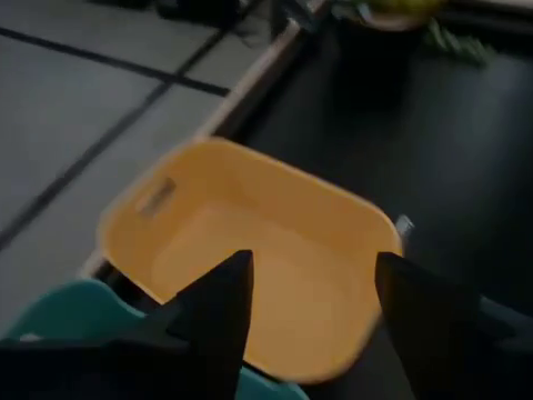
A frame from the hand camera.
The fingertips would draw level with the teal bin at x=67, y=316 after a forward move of 6.1 centimeters.
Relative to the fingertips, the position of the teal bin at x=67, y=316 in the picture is lower.
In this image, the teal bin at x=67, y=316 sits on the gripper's left.
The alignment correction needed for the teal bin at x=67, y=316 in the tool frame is 12.4 centimeters left and 6.6 centimeters down.
